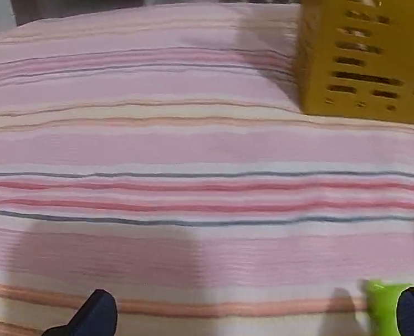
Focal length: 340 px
- distance between the yellow slotted utensil holder @ <400, 55> and the point at <393, 279>: 13.7 centimeters.
- distance between the point at <81, 325> and the pink striped cloth @ <89, 156>: 12.7 centimeters.
- distance between the point at <16, 88> and the point at <302, 6>: 23.8 centimeters.
- distance between the point at <77, 106> and the point at <72, 127>: 2.5 centimeters.
- range to the pink striped cloth @ <89, 156>: 19.7 centimeters.
- farther from lens, the yellow slotted utensil holder @ <400, 55> or the point at <302, 6>: The point at <302, 6>.
- more distant of the point at <81, 325> / the point at <72, 127>: The point at <72, 127>.
- depth at the point at <77, 106>: 23.3 centimeters.
